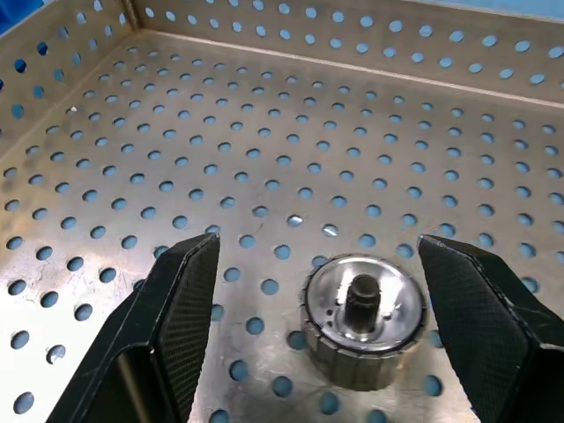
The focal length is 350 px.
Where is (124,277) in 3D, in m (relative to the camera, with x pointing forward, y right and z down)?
(0.144, -0.063, 0.027)

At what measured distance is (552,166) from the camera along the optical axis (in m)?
0.174

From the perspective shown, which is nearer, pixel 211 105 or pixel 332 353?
pixel 332 353

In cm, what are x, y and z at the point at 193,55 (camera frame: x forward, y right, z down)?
(22.9, -5.5, -10.3)

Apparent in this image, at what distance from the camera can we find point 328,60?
0.719 feet

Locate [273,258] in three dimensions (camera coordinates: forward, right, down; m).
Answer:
(0.148, -0.001, 0.020)

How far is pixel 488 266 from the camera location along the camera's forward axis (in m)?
0.074

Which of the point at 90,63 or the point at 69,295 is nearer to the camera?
the point at 69,295

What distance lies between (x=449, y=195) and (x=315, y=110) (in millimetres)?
86

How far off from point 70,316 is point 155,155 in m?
0.087

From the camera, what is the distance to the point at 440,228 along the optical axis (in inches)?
6.11

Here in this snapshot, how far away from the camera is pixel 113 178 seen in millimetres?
173

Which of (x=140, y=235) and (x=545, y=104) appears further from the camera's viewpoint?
(x=545, y=104)

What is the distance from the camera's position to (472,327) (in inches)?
2.90

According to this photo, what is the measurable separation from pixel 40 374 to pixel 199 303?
86mm

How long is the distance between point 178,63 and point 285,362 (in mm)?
194

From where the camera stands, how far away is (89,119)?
199 millimetres

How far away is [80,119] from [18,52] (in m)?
0.041

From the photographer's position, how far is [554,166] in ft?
0.573

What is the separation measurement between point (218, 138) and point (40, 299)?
0.359 ft

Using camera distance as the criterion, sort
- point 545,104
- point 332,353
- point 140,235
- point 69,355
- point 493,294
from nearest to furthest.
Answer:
1. point 493,294
2. point 332,353
3. point 69,355
4. point 140,235
5. point 545,104

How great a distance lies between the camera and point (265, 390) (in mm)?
120

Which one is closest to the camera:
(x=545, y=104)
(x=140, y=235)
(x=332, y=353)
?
(x=332, y=353)
